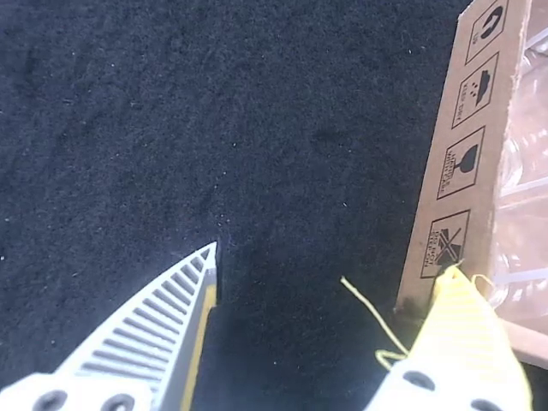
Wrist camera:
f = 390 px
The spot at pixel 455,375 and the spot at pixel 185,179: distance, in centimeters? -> 12 cm
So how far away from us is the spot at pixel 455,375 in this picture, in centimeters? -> 7 cm
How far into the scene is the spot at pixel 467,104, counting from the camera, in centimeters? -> 16 cm
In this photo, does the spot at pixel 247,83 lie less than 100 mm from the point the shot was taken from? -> no
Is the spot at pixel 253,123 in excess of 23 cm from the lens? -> no
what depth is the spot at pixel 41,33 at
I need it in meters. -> 0.16 m
